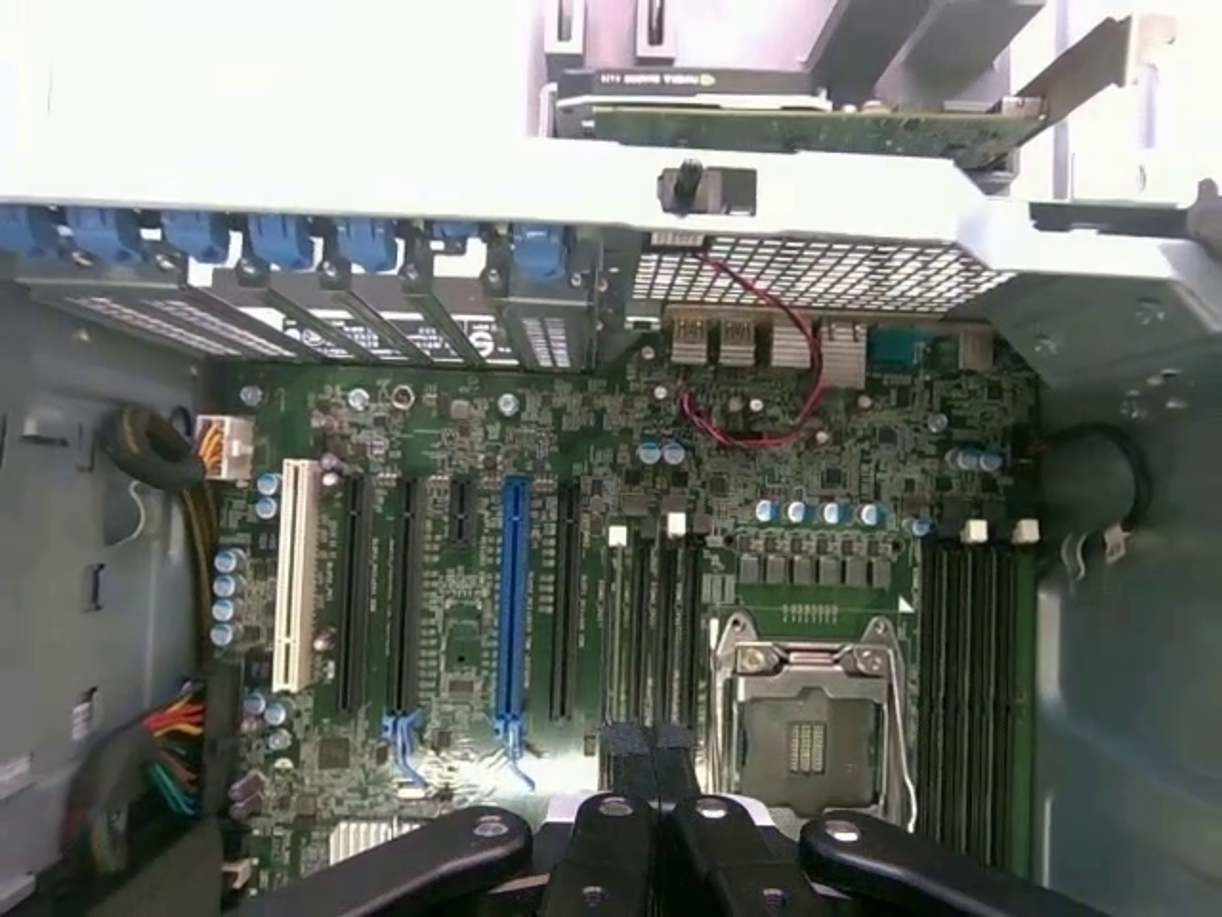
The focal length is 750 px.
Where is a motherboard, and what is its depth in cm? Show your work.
Location: (478, 568)
Endpoints: (214, 628), (1028, 587)
Apparent span = sqrt((1028 - 214)**2 + (628 - 587)**2) = 815 px
Actual span ~ 31.9 cm
Depth = focal length * actual span / apparent span = 750 * 31.9 / 815 = 29.4 cm
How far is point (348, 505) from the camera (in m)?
0.286
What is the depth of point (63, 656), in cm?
22.1
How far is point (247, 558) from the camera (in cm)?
29.3
